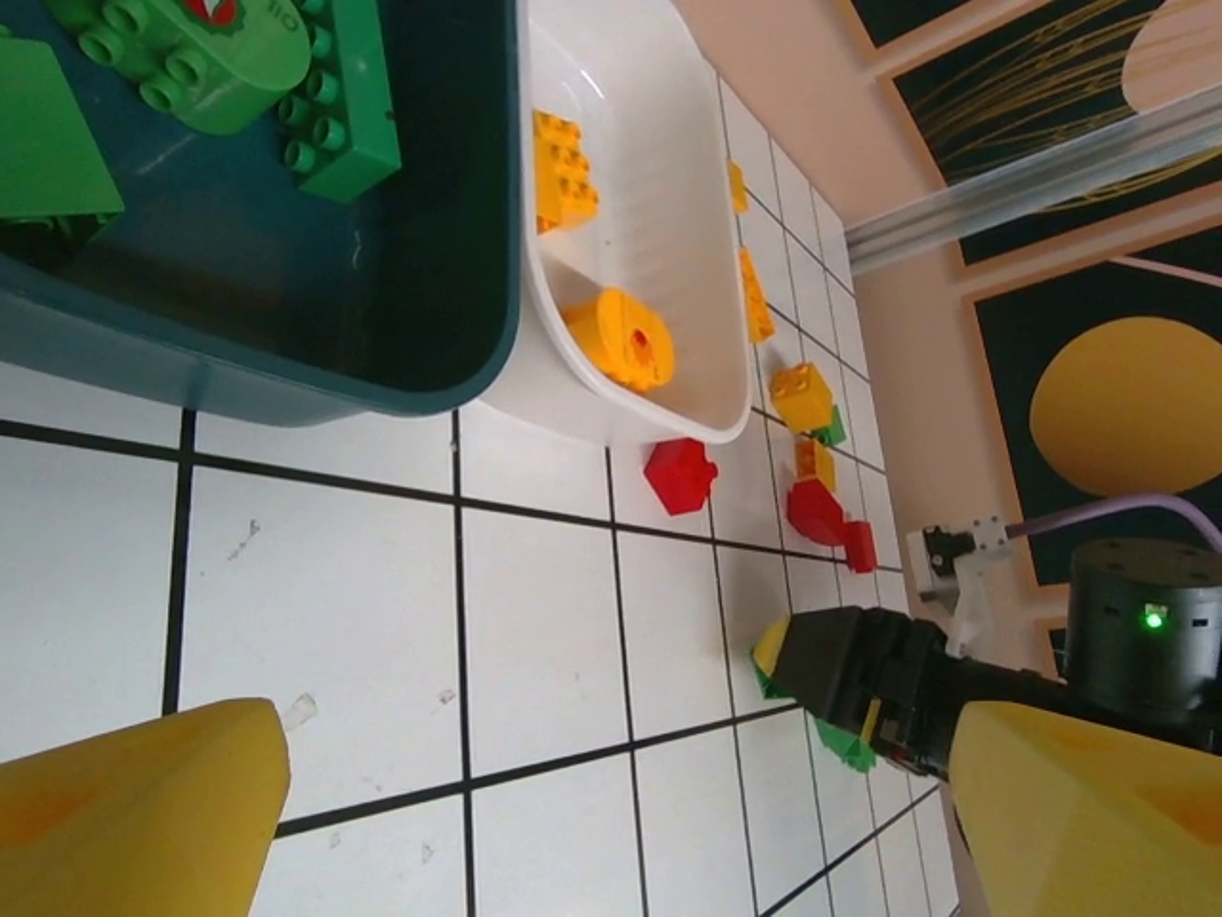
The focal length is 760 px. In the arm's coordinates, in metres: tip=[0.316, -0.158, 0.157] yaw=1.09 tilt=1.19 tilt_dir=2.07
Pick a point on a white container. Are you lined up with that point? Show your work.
White container: at (617, 67)
Spot straight below the gripper: (96, 761)
Gap right in the image ≈ 0.155 m
Gap up in the image ≈ 0.357 m
Image right, in the arm's axes = (cos(yaw), sin(yaw)) = (cos(1.09), sin(1.09)) = (0.462, 0.887)
Image up, in the arm's axes = (-sin(yaw), cos(yaw)) = (-0.887, 0.462)
Move = gap right × image right + gap up × image up = 0.155 × (0.462, 0.887) + 0.357 × (-0.887, 0.462) = (-0.245, 0.302) m
Target = tip + move = (0.316, -0.158) + (-0.245, 0.302) = (0.071, 0.144) m
Length of the move = √((-0.245)² + 0.302²) = 0.389 m
Lined up (within 0.02 m)? 0.389 ≥ 0.02, so no
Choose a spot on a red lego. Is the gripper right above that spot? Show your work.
Red lego: at (680, 476)
Spot straight below the gripper: (96, 761)
Gap right in the image ≈ 0.231 m
Gap up in the image ≈ 0.144 m
Image right, in the arm's axes = (cos(yaw), sin(yaw)) = (cos(1.09), sin(1.09)) = (0.462, 0.887)
Image up, in the arm's axes = (-sin(yaw), cos(yaw)) = (-0.887, 0.462)
Move = gap right × image right + gap up × image up = 0.231 × (0.462, 0.887) + 0.144 × (-0.887, 0.462) = (-0.021, 0.271) m
Target = tip + move = (0.316, -0.158) + (-0.021, 0.271) = (0.295, 0.113) m
Length of the move = √((-0.021)² + 0.271²) = 0.272 m
Lined up (within 0.02 m)? 0.272 ≥ 0.02, so no
